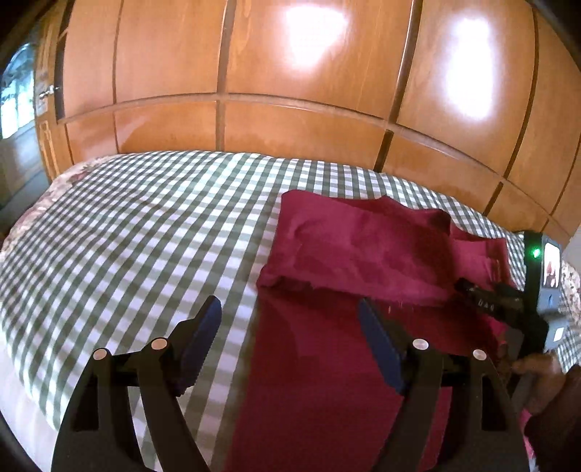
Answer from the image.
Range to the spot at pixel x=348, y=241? 257 mm
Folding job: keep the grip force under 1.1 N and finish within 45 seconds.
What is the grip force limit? The grip force must stay under 1.1 N.
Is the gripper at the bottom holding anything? No, its jaws are spread open with nothing clamped between them.
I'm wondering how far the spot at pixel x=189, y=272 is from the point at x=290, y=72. 417 mm
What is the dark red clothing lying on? A checked cloth
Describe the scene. A dark red piece of clothing, partly folded over, lies on a checked cloth in front of shiny brown wooden panels. Black gripper jaws reach in from the bottom edge. A hand holds another black device at the right.
